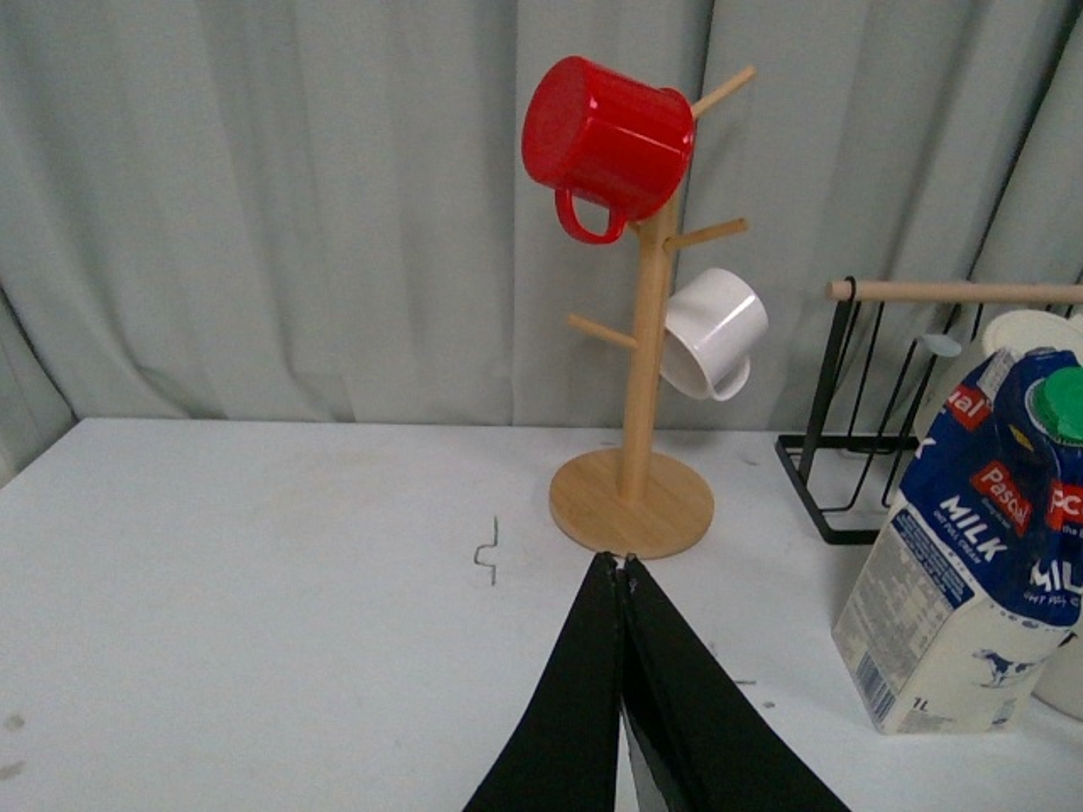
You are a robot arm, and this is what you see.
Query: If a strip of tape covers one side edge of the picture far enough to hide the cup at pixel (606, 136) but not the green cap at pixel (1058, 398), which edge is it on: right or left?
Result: Left
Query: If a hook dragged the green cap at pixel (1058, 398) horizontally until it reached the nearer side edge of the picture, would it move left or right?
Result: Right
